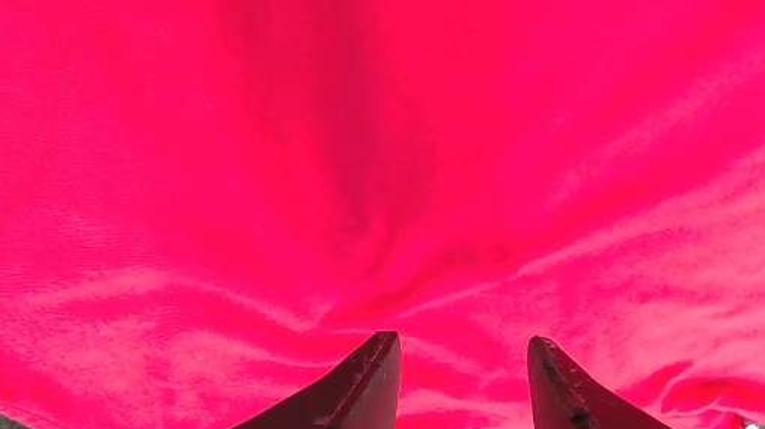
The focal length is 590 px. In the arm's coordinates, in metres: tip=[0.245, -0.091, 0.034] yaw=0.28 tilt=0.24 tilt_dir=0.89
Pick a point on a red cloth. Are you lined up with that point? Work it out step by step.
Red cloth: at (640, 136)
Spot straight below the gripper: (448, 285)
Offset right in the picture ≈ 0.049 m
Offset up in the picture ≈ 0.043 m
Picture right, in the arm's axes = (cos(yaw), sin(yaw)) = (cos(0.28), sin(0.28)) = (0.961, 0.276)
Picture up, in the arm's axes = (-sin(yaw), cos(yaw)) = (-0.276, 0.961)
Move = offset right × picture right + offset up × picture up = 0.049 × (0.961, 0.276) + 0.043 × (-0.276, 0.961) = (0.035, 0.055) m
Target = tip + move = (0.245, -0.091) + (0.035, 0.055) = (0.280, -0.036) m
Distance to move = √(0.035² + 0.055²) = 0.065 m
Lined up (within 0.02 m)? 0.065 ≥ 0.02, so no
